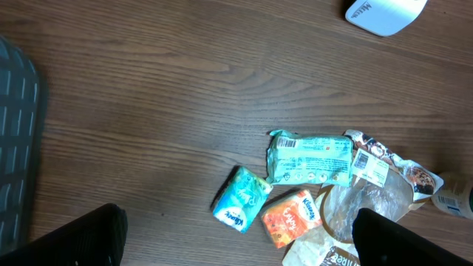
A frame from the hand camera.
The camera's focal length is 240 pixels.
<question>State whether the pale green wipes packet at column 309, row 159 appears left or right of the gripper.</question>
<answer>I'm going with right.</answer>
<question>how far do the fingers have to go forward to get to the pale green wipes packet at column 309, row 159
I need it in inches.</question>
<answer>8.3 in or so.</answer>
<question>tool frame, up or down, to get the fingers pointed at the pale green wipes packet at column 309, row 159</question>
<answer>Shift down.</answer>
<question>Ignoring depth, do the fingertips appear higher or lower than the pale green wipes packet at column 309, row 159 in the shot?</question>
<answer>In the shot, the fingertips appear lower than the pale green wipes packet at column 309, row 159.</answer>
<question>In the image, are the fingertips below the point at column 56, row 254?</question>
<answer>No.</answer>
